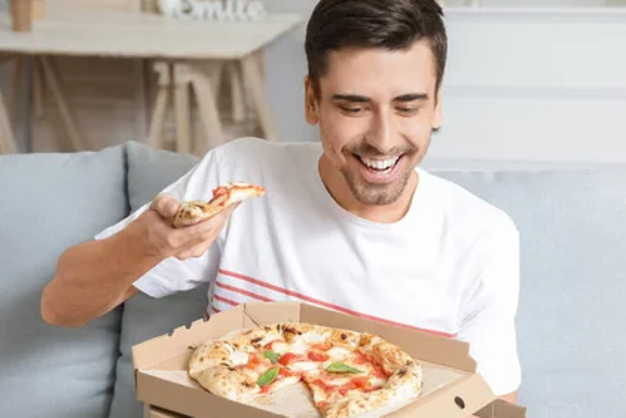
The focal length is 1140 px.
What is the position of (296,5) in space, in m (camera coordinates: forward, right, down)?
(4.42, -0.06, -0.78)

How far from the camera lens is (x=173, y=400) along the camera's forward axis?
4.18 ft

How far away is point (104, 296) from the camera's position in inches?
64.3

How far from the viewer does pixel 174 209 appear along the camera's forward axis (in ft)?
4.55

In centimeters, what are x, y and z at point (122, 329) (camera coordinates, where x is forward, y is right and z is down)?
(188, -31, 20)

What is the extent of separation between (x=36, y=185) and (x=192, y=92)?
98.1 inches

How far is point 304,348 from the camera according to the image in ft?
4.69

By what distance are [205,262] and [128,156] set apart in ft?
1.07

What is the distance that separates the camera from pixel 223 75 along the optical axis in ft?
14.5

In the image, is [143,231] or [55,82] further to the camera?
[55,82]

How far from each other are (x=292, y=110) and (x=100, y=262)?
2970 mm

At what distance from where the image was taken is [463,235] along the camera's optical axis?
5.28 ft

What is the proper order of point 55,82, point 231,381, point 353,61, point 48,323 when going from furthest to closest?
point 55,82
point 48,323
point 353,61
point 231,381

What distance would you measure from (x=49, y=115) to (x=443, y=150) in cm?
172

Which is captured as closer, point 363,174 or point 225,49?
point 363,174

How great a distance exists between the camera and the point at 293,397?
1333 mm

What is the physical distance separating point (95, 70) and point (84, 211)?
9.14 ft

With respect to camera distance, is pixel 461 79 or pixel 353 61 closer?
pixel 353 61

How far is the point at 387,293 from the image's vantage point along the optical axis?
1.59 meters

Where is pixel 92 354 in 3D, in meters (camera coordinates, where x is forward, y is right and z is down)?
(1.90, -0.36, 0.24)

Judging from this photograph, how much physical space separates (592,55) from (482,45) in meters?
0.36

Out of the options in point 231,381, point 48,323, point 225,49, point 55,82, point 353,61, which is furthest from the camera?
point 55,82

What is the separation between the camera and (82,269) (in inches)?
63.8
